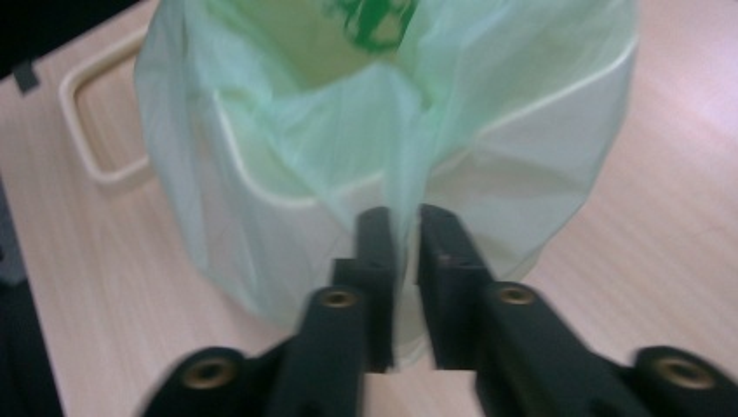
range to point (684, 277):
23.2cm.
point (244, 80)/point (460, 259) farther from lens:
Point (244, 80).
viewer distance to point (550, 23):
14.0cm.
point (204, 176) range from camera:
16.4cm.
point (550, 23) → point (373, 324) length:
13.1cm.
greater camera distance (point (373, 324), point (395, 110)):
Point (395, 110).
